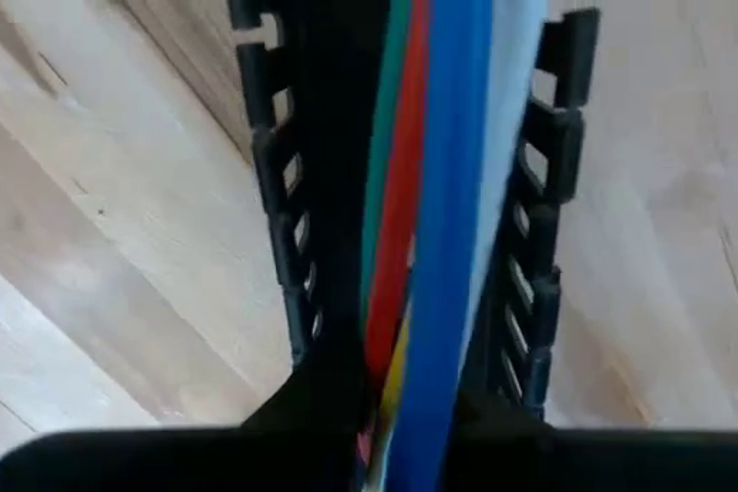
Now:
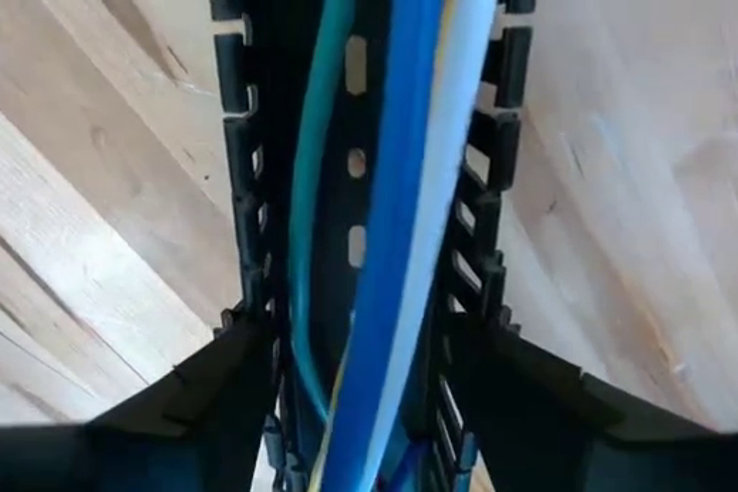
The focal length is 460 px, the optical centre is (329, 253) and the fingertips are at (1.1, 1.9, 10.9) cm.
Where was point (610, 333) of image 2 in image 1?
[578, 390]
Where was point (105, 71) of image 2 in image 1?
out of view
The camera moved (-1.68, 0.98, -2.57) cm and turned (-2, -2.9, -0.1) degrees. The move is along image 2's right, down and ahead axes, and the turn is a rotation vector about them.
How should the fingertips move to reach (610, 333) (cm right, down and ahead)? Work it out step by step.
Same point in image 1: (578, 390)
Lens distortion: small
Corrected for the turn = (578, 390) rotated by (2, 2.9, 0.1) degrees = (606, 377)
Disparity in y = 377 - 333 = 44 px
Pixels from centre = 377 - 253 = 124 px
Depth = (focal length * move down - pixels from centre * move ahead) / disparity = (460 * 0.98 - 124 * (-2.57)) / 44 = (450.8 - (-318.68)) / 44 = 769.48 / 44 = 17.5 cm
Right of the camera = (x - centre x) * depth / focal length = (610 - 329) * 17.5 / 460 = 10.7 cm
Down from the camera = (y - centre y) * depth / focal length = (333 - 253) * 17.5 / 460 = 3.0 cm
From the fingertips = (right, down, depth) - fingertips = (10.7, 3.0, 17.5) - (1.1, 1.9, 10.9) = (9.6, 1.1, 6.6) cm
Between the fingers? no
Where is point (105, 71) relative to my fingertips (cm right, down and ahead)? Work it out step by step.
Same point in image 1: out of view, so can't triangulate
Estimated depth ~ 15.0 cm
Right of the camera = (x - centre x) * depth / focal length = (105 - 329) * 15.0 / 460 = -7.3 cm
Down from the camera = (y - centre y) * depth / focal length = (71 - 253) * 15.0 / 460 = -5.9 cm
From the fingertips = (right, down, depth) - fingertips = (-7.3, -5.9, 15.0) - (1.1, 1.9, 10.9) = (-8.4, -7.8, 4.1) cm
Between the fingers? no
